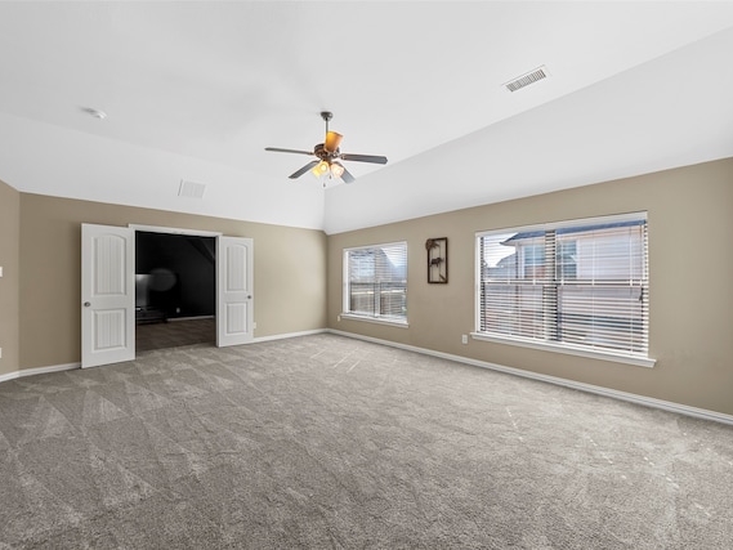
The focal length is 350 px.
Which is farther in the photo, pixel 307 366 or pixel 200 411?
pixel 307 366

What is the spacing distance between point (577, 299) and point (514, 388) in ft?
4.31

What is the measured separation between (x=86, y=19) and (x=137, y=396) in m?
3.44

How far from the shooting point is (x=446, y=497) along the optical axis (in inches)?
84.9

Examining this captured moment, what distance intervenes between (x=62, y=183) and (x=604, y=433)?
6.82 meters

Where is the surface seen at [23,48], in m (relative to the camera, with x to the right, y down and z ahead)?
(-2.69, -1.78, 2.64)

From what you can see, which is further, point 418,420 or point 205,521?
point 418,420

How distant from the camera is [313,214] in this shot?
724 centimetres

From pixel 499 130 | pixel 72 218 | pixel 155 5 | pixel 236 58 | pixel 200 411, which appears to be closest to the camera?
pixel 155 5

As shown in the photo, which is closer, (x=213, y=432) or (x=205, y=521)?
(x=205, y=521)

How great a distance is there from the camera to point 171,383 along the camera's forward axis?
4167 millimetres

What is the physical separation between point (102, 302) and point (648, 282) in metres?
6.88

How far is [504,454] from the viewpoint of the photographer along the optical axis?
2668 mm

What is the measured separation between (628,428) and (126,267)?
6461 millimetres

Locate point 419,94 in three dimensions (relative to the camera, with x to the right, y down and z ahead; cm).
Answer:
(51, -175, 338)

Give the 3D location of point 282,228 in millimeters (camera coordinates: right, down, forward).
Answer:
(-1738, -957, 7117)

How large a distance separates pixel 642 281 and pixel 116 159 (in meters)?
6.52

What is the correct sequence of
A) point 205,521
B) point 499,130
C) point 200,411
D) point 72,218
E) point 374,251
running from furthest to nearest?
point 374,251
point 72,218
point 499,130
point 200,411
point 205,521

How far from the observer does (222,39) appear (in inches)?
103

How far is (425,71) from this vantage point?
3.02 m

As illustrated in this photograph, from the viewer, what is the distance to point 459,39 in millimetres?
2645

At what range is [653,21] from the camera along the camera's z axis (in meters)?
2.47

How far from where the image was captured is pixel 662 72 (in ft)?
9.37
